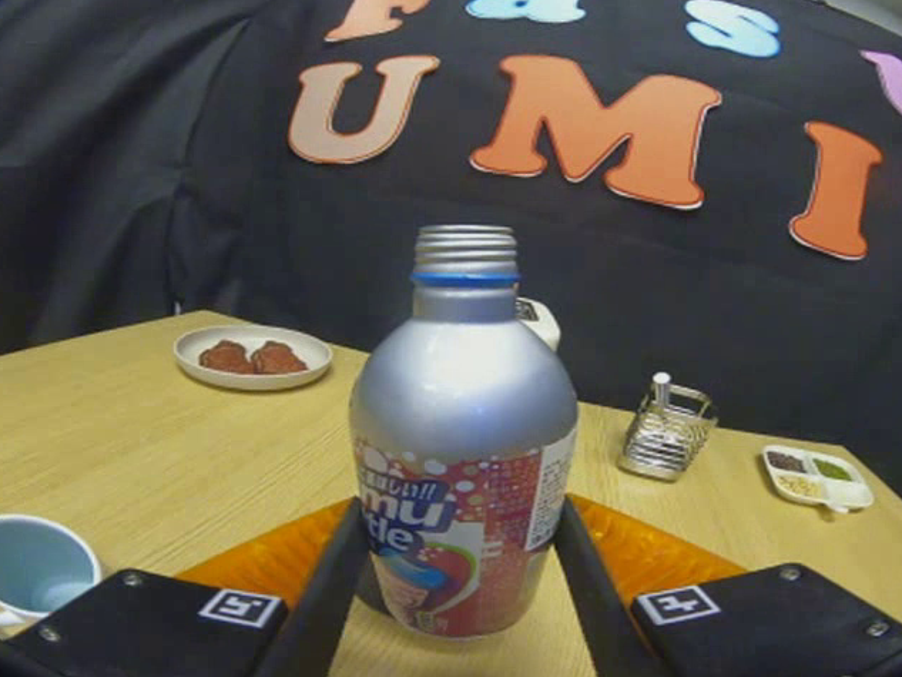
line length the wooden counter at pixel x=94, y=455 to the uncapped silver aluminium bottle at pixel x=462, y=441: 36 centimeters
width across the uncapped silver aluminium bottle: 6 centimeters
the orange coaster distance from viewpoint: 10 centimeters
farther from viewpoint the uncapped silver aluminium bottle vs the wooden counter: The wooden counter
